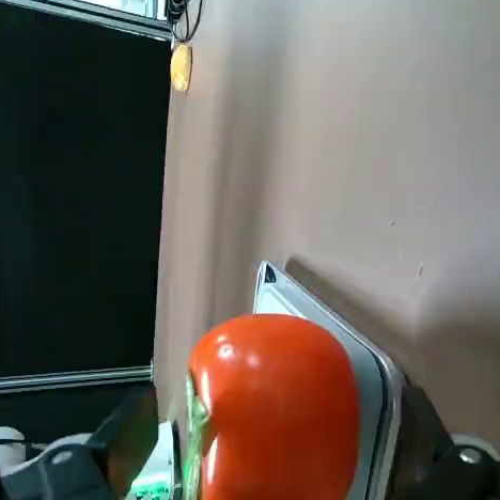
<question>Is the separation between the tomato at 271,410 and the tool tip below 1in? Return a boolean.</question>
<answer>True</answer>
